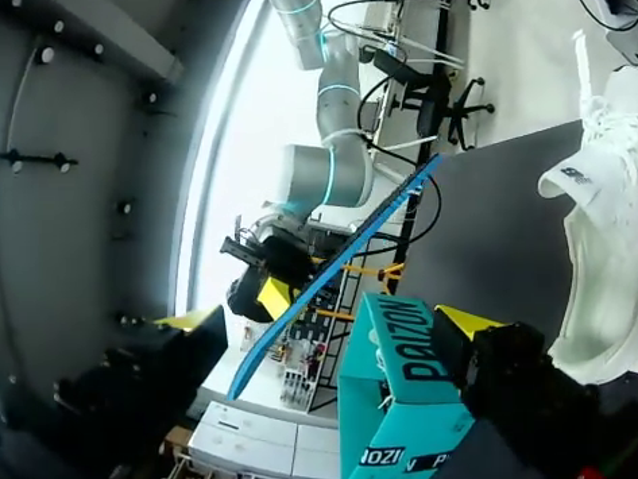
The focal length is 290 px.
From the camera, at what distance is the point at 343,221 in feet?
10.603

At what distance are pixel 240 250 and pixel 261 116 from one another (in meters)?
3.205

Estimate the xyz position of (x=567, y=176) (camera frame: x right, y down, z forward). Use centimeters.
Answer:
(15.5, -3.4, 12.3)

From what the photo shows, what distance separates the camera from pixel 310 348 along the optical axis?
3.352m

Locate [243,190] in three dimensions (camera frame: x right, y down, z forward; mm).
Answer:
(-902, -568, 3275)

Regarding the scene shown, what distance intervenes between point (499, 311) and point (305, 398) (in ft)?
11.511

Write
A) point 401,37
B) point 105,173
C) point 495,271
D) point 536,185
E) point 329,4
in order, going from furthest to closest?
1. point 329,4
2. point 105,173
3. point 401,37
4. point 495,271
5. point 536,185

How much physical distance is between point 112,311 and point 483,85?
473.4 cm

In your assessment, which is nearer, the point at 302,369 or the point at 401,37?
the point at 401,37

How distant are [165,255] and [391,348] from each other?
3520 mm

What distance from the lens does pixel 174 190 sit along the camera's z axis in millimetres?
3074

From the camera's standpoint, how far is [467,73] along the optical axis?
2.156m

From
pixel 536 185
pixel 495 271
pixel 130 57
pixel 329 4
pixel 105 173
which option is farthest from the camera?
pixel 329 4

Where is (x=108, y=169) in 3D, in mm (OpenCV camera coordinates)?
(-2394, -721, 2500)

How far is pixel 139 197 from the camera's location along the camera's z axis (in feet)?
10.118

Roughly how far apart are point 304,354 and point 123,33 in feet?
13.364

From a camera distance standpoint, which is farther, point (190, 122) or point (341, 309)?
point (341, 309)

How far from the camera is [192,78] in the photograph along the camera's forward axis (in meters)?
2.806

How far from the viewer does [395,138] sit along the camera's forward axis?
10.002 feet

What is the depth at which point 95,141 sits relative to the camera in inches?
85.75

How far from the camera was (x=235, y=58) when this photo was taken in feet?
9.106

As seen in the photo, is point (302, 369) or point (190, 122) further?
point (302, 369)

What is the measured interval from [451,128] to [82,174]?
3.670 meters
